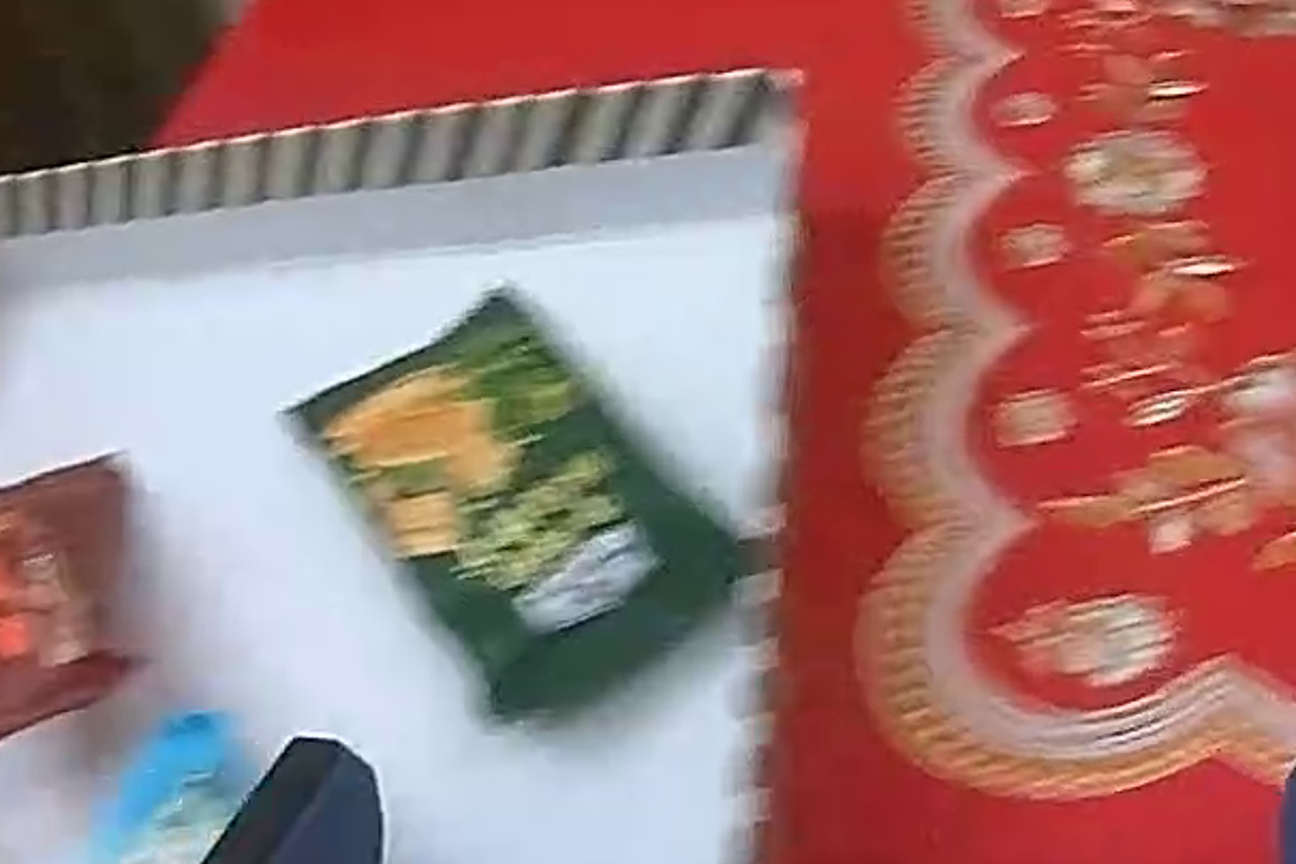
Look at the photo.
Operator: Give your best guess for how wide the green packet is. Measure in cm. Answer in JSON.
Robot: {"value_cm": 4.9}
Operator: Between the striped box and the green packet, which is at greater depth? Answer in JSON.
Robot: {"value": "striped box"}
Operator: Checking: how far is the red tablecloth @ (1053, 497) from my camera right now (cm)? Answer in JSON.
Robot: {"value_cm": 22.7}
